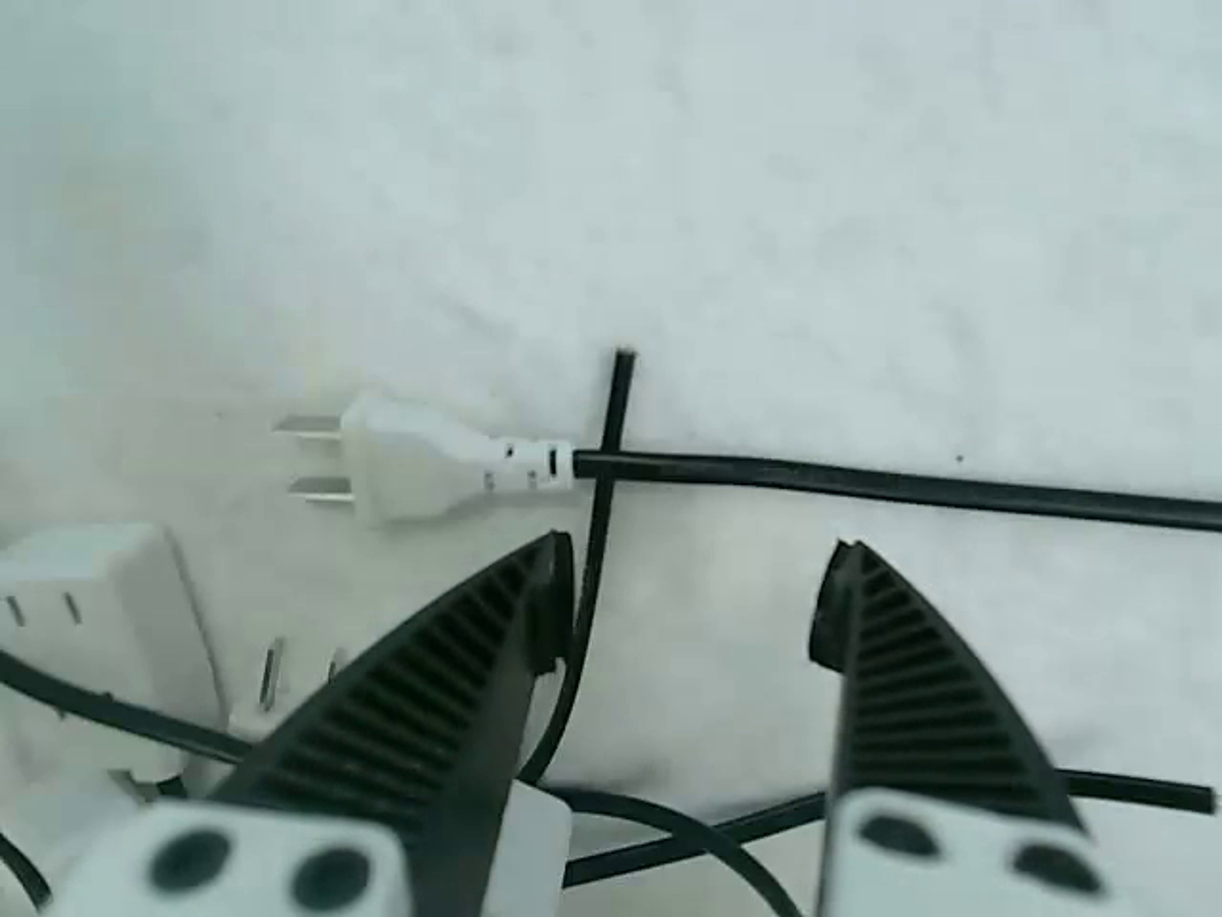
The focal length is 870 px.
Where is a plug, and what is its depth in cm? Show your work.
Location: (413, 463)
Opposite edges: (420, 406), (434, 516)
Size in pixels = sqrt((434 - 420)^2 + (516 - 406)^2) = 111 px
True size: about 2.1 cm
Depth = focal length * true size / size in pixels = 870 * 2.1 / 111 = 16.5 cm
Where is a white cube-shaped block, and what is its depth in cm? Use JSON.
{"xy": [96, 602], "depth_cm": 16.0}
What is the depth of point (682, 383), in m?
0.147
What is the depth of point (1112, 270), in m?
0.130
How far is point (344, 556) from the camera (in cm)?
17.2
